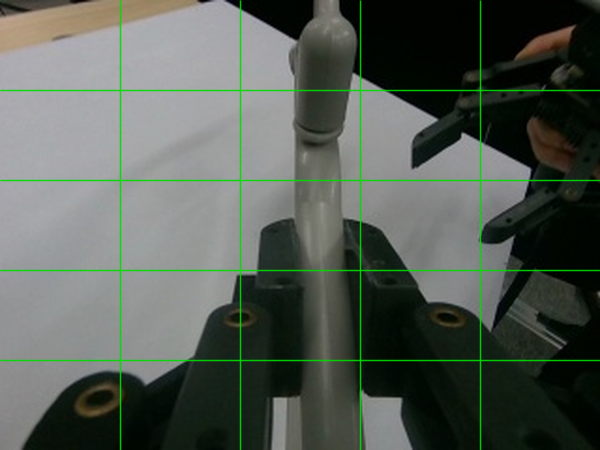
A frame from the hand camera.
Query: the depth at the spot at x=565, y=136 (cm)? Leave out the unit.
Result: 25.6
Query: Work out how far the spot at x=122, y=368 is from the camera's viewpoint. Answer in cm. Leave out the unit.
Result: 22.6
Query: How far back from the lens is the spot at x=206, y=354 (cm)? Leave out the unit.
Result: 6.1
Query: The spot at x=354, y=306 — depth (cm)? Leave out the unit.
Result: 8.9
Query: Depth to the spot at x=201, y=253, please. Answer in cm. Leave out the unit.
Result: 29.5
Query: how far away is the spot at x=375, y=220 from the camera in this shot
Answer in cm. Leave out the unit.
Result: 38.3
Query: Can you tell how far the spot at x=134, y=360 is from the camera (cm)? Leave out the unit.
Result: 23.1
